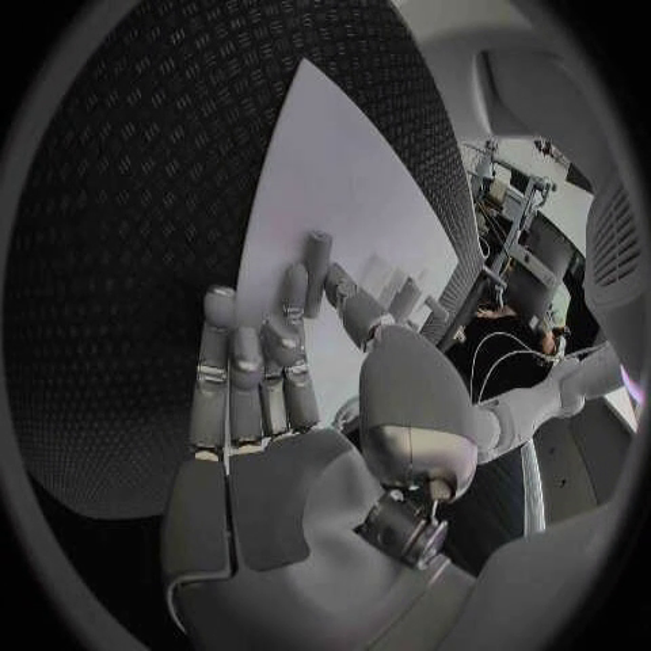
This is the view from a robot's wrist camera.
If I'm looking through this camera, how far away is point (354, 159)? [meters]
0.098 meters
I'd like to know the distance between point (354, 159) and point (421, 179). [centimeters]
9.2 centimeters
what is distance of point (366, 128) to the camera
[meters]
0.089 meters
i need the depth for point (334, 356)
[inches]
8.3 inches
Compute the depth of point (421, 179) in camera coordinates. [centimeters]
14.1 centimeters
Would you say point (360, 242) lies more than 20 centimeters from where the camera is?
no
